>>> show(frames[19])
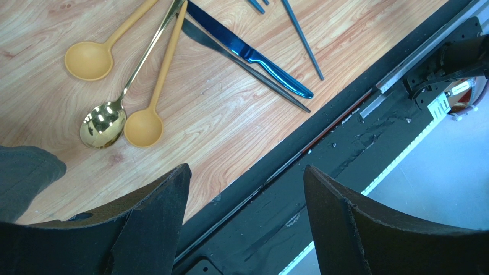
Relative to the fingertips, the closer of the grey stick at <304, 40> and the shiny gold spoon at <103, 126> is the shiny gold spoon.
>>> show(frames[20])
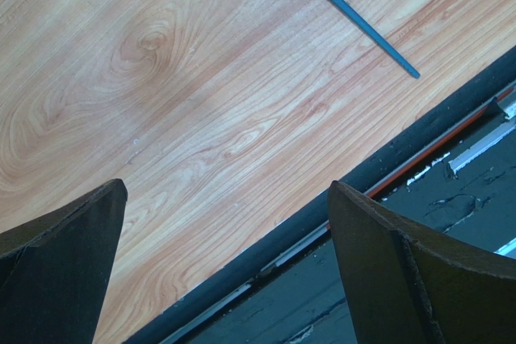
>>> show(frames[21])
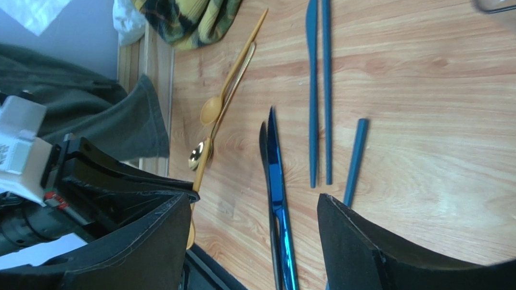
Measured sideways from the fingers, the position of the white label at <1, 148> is 168 mm to the left.
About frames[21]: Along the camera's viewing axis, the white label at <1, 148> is 205 mm out.
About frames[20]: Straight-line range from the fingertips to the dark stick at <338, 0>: 153 mm.
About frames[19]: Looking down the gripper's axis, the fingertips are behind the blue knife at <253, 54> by 209 mm.
